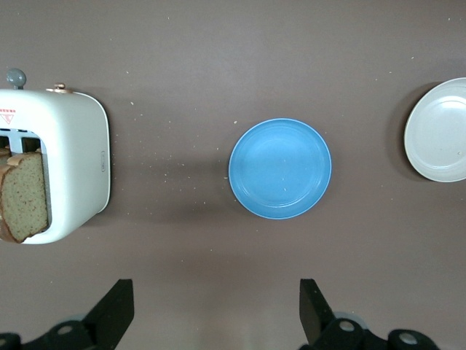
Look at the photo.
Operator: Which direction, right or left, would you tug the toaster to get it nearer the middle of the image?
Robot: right
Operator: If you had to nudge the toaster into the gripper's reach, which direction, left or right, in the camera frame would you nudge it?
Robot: right
